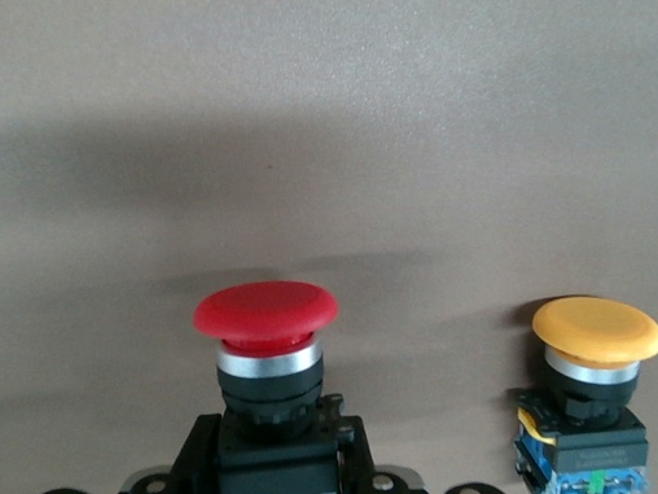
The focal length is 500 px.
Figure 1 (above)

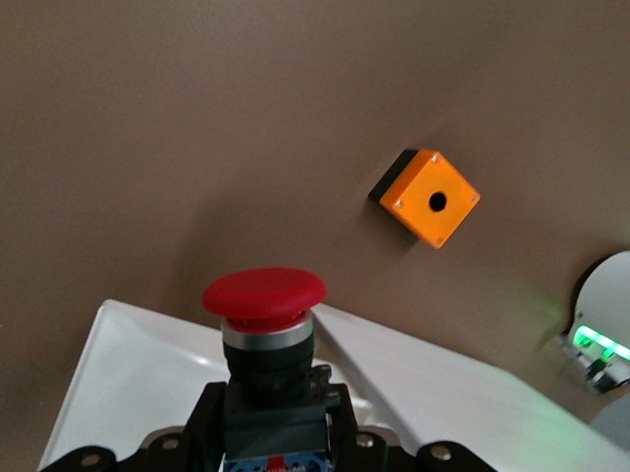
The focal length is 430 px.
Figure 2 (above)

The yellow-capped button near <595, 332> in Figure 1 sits 16.1 cm from the camera.
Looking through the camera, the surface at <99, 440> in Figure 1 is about 18.2 cm away.
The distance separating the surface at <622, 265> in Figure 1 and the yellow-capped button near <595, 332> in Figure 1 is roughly 3.7 cm.
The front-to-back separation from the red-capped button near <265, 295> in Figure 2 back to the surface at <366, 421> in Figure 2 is 18.0 cm.
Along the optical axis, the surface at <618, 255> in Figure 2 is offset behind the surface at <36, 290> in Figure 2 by 20.5 cm.
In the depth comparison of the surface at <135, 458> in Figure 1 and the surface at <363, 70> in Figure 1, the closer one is the surface at <363, 70> in Figure 1.
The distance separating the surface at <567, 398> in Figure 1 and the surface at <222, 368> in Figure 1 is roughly 11.4 cm.
